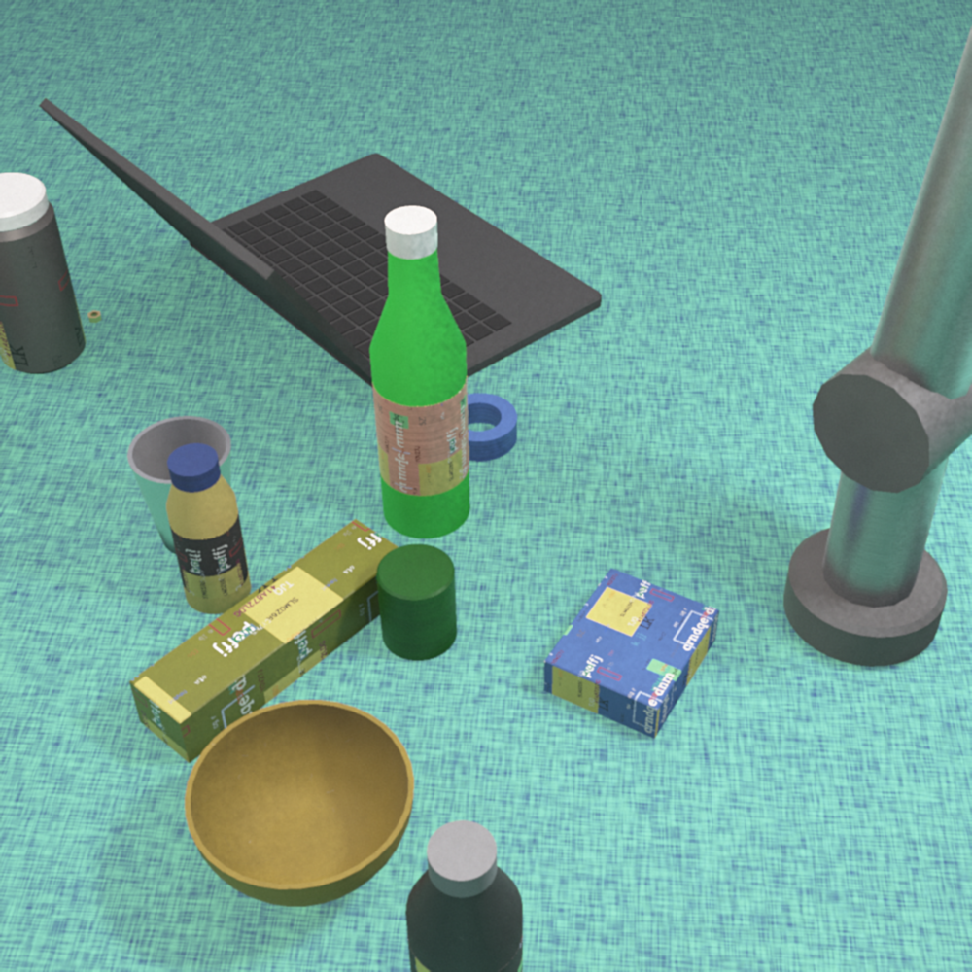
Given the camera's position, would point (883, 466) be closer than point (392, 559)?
Yes

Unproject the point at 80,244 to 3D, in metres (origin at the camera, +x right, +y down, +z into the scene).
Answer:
(-0.348, -0.207, 1.260)

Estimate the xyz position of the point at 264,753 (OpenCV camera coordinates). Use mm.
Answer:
(-124, 150, 826)

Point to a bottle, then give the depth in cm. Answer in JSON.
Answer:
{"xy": [420, 388], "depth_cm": 90.2}

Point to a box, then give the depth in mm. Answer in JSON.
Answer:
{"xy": [262, 642], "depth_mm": 872}

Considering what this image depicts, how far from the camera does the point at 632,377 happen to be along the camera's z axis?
43.90 inches

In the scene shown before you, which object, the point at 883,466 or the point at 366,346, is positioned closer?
the point at 883,466

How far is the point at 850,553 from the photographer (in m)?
0.873

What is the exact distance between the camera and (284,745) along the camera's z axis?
82.9 cm

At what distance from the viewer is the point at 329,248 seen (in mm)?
1227

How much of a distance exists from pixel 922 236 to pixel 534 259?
52.3cm

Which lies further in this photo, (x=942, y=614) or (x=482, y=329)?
(x=482, y=329)

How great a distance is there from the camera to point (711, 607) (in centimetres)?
90.0

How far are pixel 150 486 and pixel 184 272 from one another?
0.349 m

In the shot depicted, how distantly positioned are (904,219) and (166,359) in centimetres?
63.8

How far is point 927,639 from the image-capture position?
2.949 ft

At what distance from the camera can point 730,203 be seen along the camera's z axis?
4.248 ft

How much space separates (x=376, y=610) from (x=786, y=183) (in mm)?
623

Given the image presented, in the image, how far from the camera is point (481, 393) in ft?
3.521
